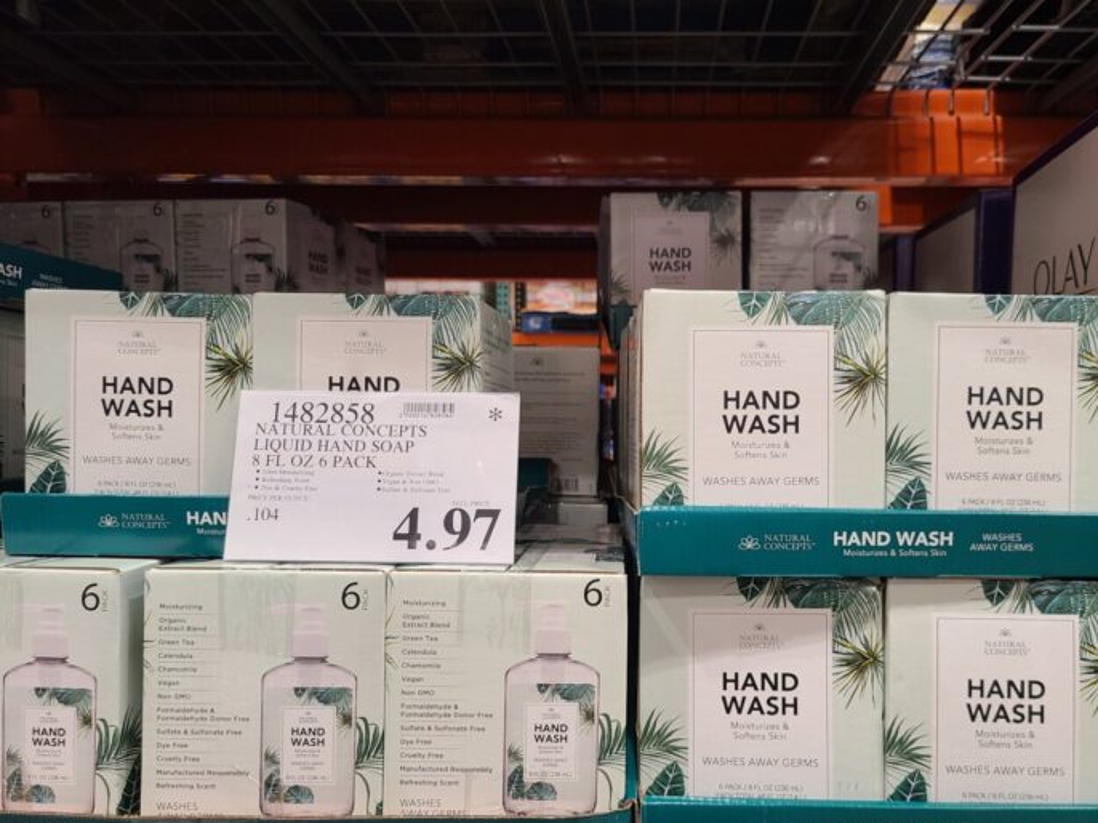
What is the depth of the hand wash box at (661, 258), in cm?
109.7
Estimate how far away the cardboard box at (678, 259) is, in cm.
109.7
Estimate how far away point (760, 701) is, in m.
0.56
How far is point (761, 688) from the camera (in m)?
0.56
